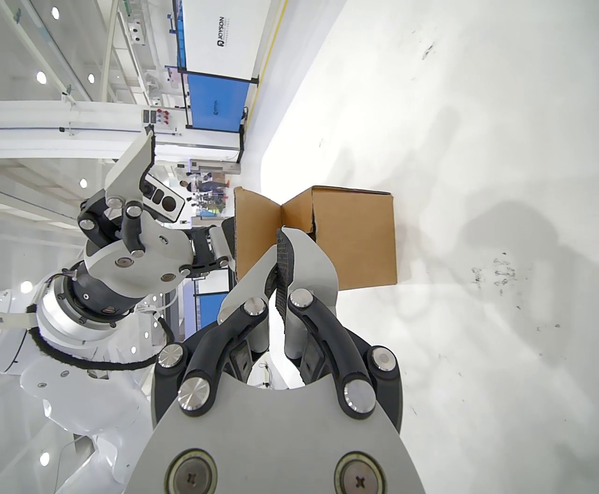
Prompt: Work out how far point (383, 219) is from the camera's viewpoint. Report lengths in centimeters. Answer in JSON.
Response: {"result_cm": 19.6}

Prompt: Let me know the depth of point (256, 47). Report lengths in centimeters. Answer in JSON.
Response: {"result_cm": 272.2}

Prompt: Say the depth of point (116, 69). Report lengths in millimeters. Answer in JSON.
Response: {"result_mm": 3933}

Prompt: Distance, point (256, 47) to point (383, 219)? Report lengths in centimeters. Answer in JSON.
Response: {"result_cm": 350.8}

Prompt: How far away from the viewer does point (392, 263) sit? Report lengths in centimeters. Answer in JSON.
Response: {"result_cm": 19.8}

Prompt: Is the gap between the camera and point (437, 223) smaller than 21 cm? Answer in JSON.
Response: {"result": true}

